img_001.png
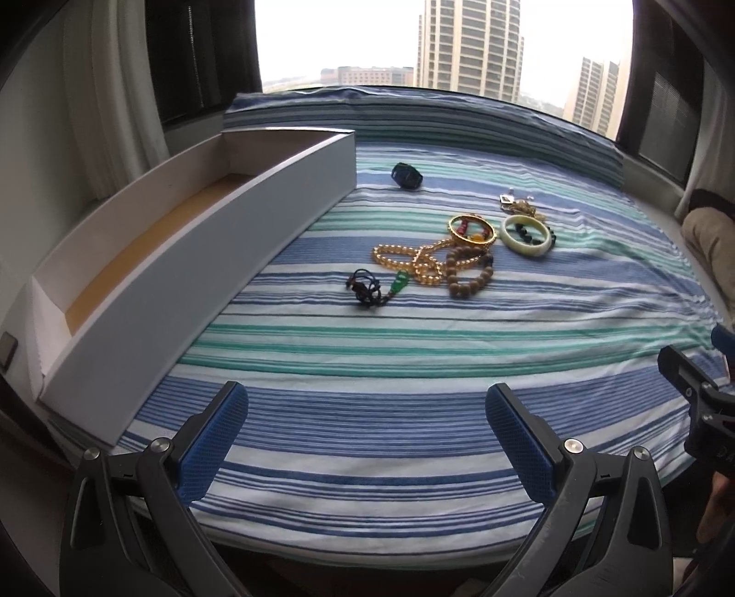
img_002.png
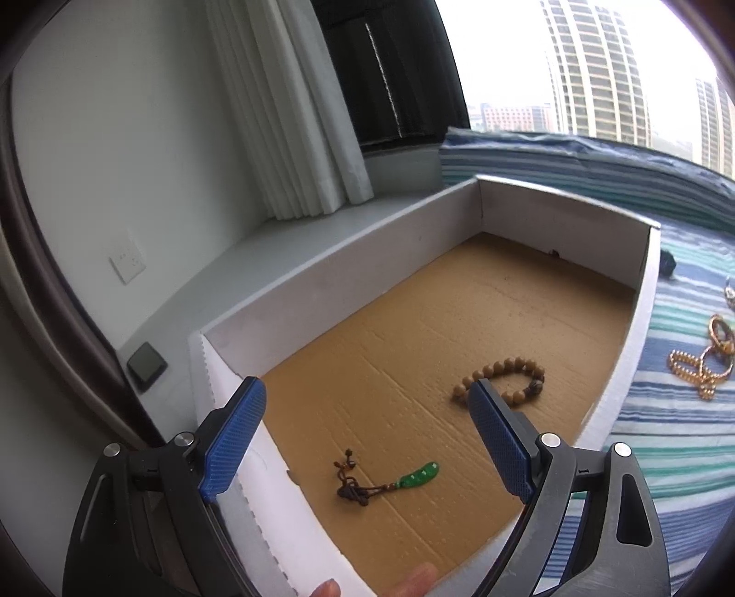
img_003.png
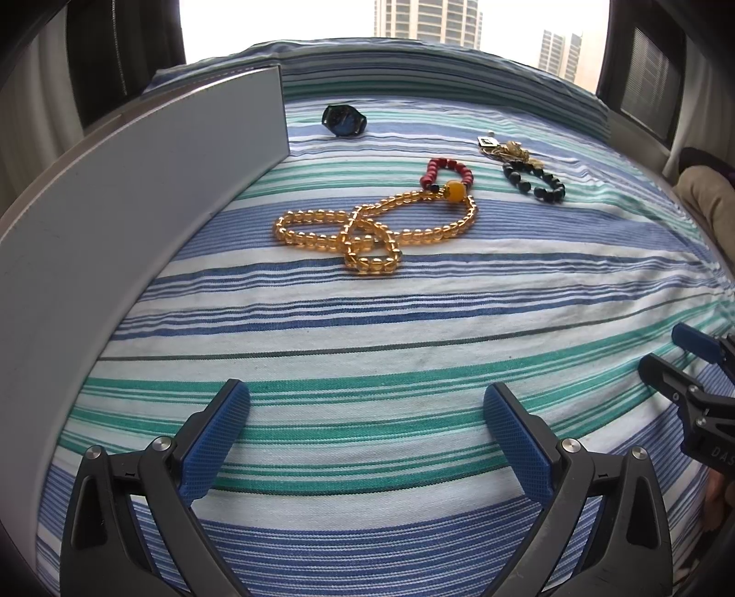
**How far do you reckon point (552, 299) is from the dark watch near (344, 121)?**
26.6 centimeters.

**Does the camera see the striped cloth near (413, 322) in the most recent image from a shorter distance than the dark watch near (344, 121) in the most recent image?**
Yes.

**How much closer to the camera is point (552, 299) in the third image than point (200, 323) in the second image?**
35.8 centimeters.

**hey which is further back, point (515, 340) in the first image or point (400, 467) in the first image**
Point (515, 340) in the first image.

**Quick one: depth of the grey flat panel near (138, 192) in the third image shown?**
12.0 centimeters.

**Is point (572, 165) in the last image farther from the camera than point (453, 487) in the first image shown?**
Yes.

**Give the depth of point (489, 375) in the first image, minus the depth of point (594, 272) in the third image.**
5.7 centimeters.

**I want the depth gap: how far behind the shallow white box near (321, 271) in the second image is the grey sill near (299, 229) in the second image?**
39.6 centimeters.

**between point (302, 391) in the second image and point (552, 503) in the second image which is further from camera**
Point (302, 391) in the second image.

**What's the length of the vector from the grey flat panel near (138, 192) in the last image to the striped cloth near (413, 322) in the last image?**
17.6 centimeters.

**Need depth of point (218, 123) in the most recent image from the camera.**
15.7 centimeters.

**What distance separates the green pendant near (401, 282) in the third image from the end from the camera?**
27.6 centimeters.

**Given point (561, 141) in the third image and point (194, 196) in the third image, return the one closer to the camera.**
Point (194, 196) in the third image.

